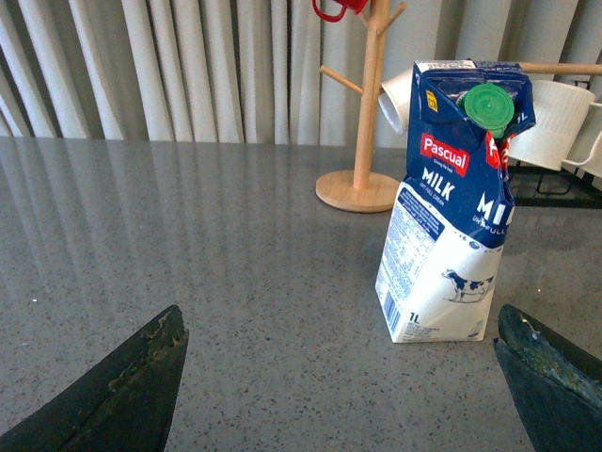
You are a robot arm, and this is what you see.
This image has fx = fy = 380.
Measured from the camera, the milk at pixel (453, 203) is 24.1 cm away.
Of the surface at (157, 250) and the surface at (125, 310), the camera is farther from the surface at (157, 250).
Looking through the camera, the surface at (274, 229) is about 45.1 cm away.
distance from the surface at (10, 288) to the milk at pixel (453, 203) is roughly 38.2 cm
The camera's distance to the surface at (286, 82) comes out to 68.7 cm.
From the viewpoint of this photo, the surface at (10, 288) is 33.9 cm away.
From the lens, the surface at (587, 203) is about 53.3 cm away.
